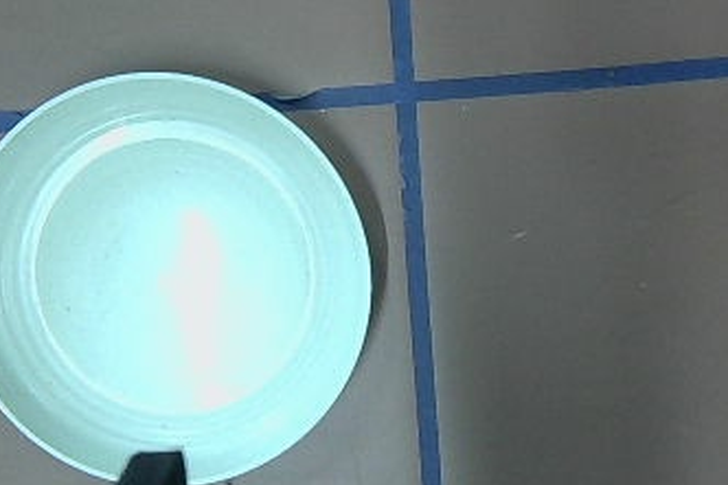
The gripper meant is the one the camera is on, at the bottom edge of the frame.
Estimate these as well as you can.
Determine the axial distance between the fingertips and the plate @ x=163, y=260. 13.1 in along the approach axis.
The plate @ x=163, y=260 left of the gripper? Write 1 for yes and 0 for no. 1
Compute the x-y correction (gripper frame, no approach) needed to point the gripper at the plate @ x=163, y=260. The gripper should go 5.7 in to the left and 1.9 in down.
